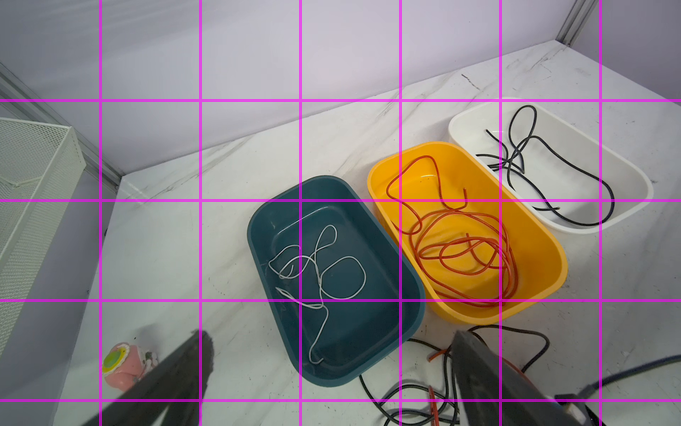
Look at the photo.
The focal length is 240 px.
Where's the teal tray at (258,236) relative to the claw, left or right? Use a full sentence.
The teal tray at (258,236) is positioned to the gripper's left.
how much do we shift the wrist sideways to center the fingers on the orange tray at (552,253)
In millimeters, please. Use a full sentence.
I need to move sideways to line up with the orange tray at (552,253), and the move is 257 millimeters to the right.
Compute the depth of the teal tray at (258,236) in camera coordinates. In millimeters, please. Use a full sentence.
In this image, the depth of the teal tray at (258,236) is roughly 352 millimeters.
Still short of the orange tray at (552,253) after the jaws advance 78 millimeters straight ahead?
yes
